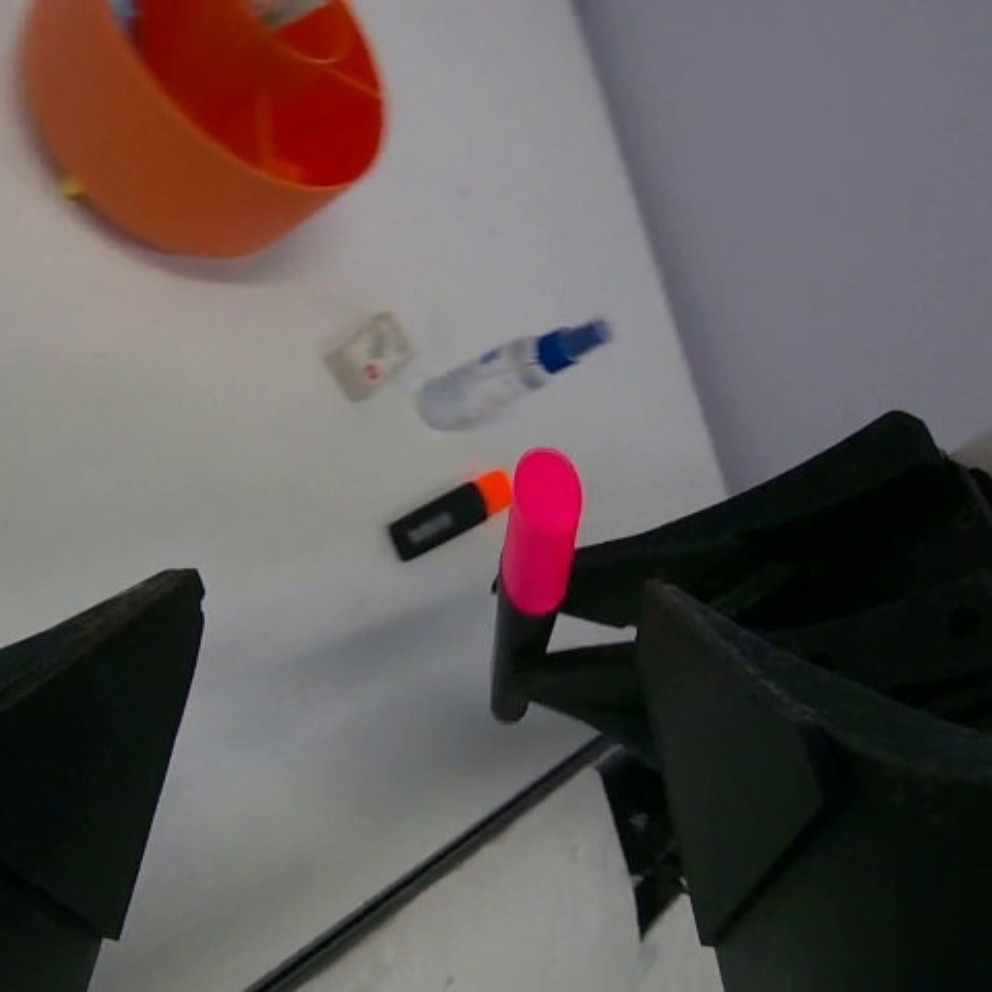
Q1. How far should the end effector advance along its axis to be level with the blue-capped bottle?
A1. ~0.273 m

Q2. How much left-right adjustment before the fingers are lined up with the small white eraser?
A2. Left: 0.037 m

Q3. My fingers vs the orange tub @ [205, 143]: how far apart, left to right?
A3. Left: 0.089 m

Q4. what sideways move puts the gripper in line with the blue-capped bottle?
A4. Right: 0.010 m

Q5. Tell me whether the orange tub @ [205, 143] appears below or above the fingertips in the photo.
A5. Above

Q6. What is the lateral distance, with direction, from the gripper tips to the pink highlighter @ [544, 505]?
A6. Right: 0.029 m

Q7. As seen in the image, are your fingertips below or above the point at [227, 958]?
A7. Above

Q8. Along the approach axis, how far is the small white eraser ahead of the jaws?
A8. ~0.280 m

